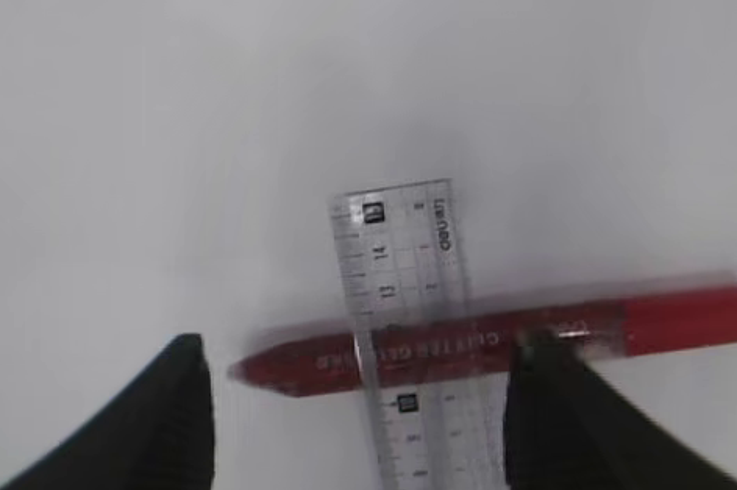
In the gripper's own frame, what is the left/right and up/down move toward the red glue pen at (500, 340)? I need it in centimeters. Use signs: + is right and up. +4, -4
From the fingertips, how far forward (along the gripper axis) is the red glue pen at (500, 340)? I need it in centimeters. 5
